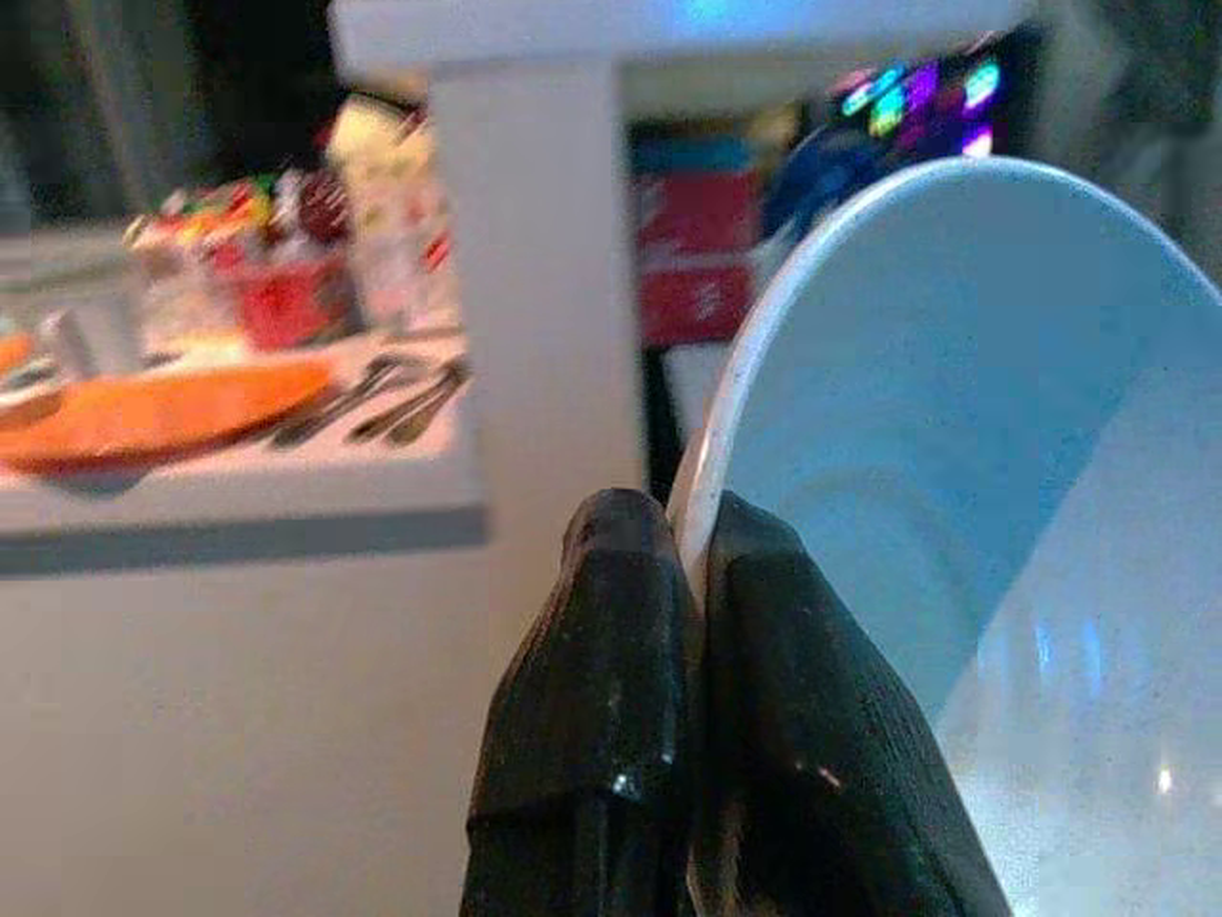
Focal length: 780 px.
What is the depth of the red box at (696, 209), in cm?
93.6
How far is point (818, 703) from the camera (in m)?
0.06
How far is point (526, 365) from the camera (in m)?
0.44
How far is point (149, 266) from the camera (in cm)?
86.5
